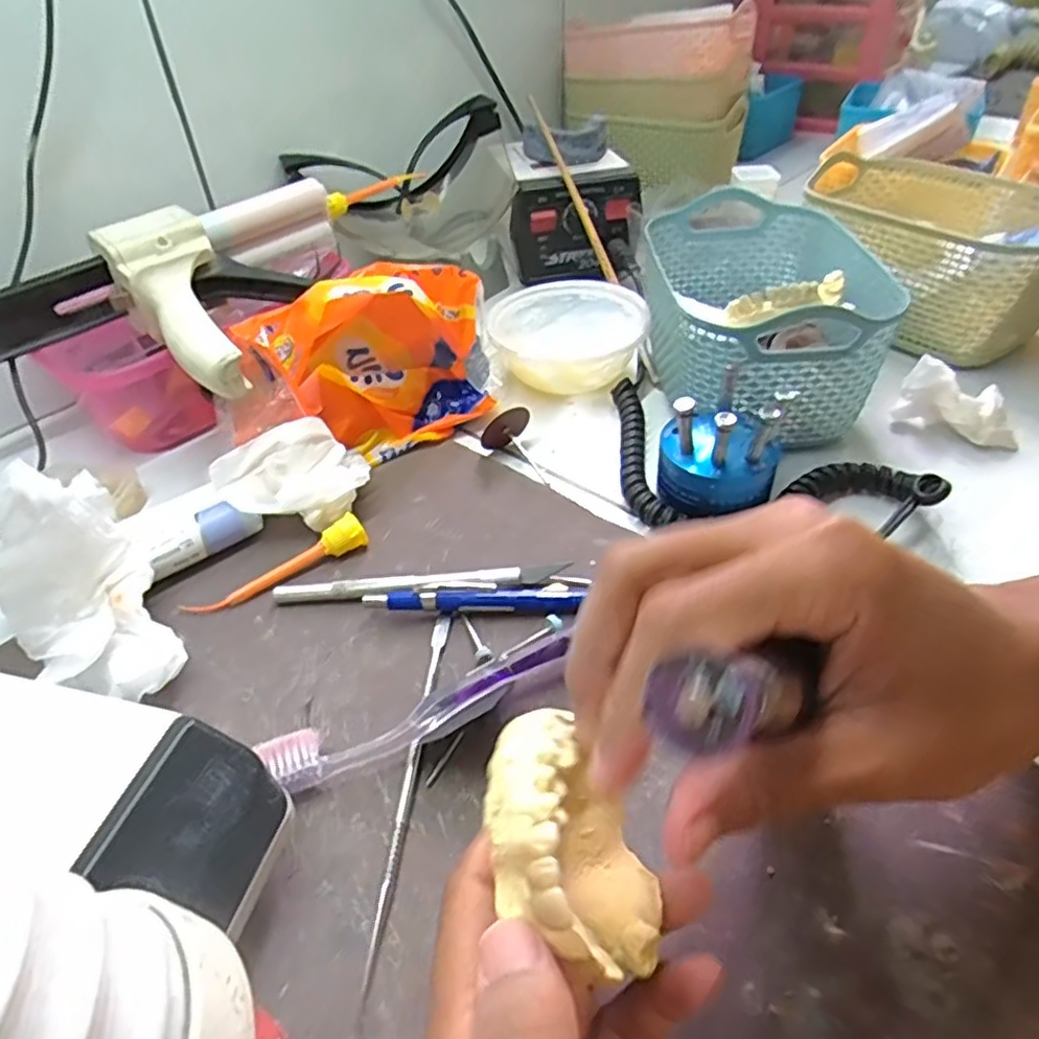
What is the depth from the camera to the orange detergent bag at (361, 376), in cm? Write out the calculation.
Opposite edges: (226, 405), (495, 403)
Real size across the view ≈ 15.5 cm
Size in the image = √((495 − 226)² + (405 − 403)²) = 269 px
Focal length ≈ 700 px
Distance = focal length × real size ÷ size in the image = 700 × 15.5 ÷ 269 = 40.3 cm
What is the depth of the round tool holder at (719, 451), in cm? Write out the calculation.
Opposite edges: (658, 457), (780, 457)
Real size across the view ≈ 6.1 cm
Size in the image = 780 − 658 = 122 px
Distance = focal length × real size ÷ size in the image = 700 × 6.1 ÷ 122 = 35.0 cm
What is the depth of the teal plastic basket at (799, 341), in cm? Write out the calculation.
Opposite edges: (636, 254), (887, 355)
Real size across the view ≈ 16.5 cm
Size in the image = √((887 − 636)² + (355 − 254)²) = 271 px
Distance = focal length × real size ÷ size in the image = 700 × 16.5 ÷ 271 = 42.6 cm
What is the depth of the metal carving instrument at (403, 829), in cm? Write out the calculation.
Opposite edges: (443, 617), (357, 1038)
Real size across the view ≈ 16.0 cm
Size in the image = √((443 − 357)² + (1038 − 617)²) = 430 px
Distance = focal length × real size ÷ size in the image = 700 × 16.0 ÷ 430 = 26.0 cm
